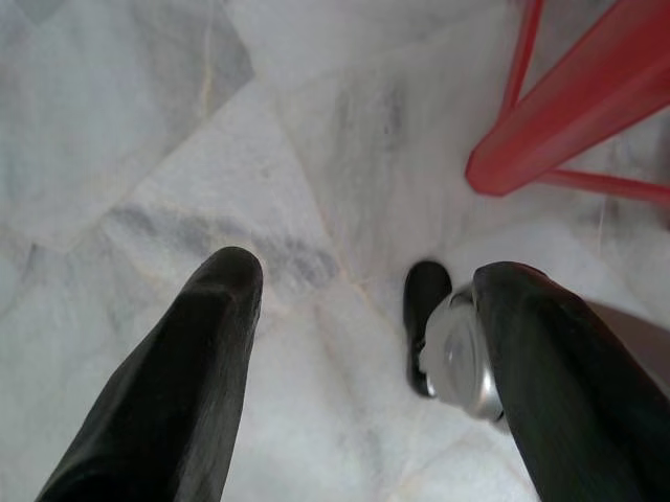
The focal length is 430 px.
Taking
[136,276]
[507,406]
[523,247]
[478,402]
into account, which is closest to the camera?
[507,406]

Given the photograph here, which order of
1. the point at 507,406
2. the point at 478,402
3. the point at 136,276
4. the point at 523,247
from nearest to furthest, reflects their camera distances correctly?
the point at 507,406 < the point at 478,402 < the point at 523,247 < the point at 136,276

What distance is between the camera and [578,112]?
13.76 inches

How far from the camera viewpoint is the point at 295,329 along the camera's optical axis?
2.144 ft

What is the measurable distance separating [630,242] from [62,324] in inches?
35.48

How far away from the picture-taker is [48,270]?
2.329 ft

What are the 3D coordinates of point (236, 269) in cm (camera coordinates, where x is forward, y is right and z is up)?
(9.0, -2.1, -0.4)

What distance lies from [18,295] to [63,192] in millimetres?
192

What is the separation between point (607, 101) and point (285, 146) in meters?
0.451

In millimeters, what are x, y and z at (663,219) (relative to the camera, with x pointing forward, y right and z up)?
(598, 472, 43)

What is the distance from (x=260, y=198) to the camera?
26.21 inches

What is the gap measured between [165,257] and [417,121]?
0.450 meters

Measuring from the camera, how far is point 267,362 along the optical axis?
0.658 metres

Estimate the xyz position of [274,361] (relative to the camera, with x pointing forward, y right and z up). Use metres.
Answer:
(0.656, -0.093, -0.174)

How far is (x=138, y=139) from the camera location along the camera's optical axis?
0.694 metres

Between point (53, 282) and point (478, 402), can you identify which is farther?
point (53, 282)

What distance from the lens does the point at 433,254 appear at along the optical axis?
630mm

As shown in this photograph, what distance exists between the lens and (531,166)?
482 millimetres

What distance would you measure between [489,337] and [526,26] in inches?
21.52

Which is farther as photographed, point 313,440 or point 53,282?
point 53,282

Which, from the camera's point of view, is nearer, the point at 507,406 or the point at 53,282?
the point at 507,406

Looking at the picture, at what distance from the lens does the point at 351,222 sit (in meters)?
0.648

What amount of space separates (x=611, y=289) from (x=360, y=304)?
36.6 centimetres
